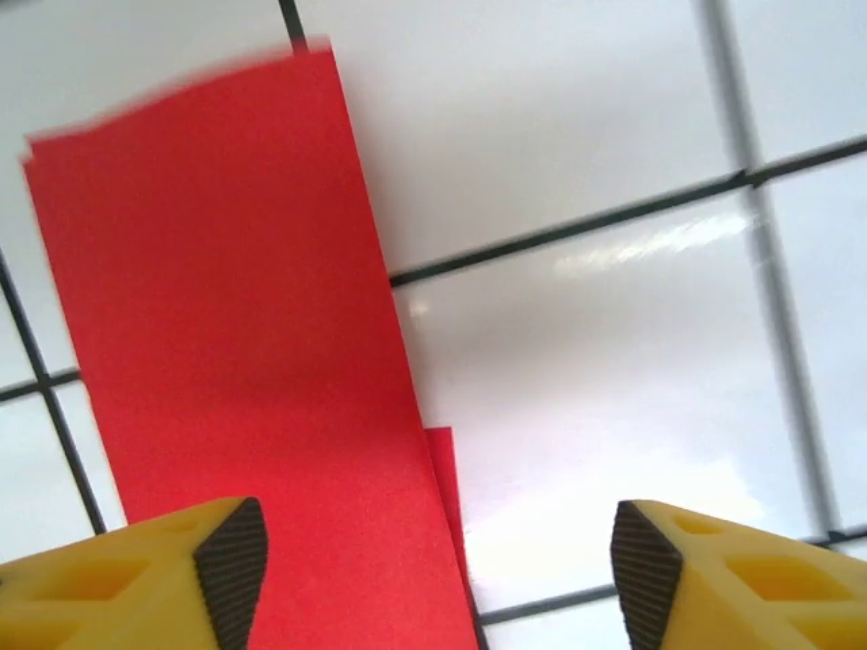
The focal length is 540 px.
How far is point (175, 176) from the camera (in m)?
0.143
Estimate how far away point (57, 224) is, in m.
0.147
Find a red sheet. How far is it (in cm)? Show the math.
Location: (206, 220)
Edge pixels: (97, 420), (401, 346)
Size in pixels = √((401 − 97)² + (420 − 346)²) = 313 px
Physical size ≈ 9.1 cm
Depth = focal length × physical size ÷ size in pixels = 540 × 9.1 ÷ 313 = 15.7 cm
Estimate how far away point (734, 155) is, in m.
0.134
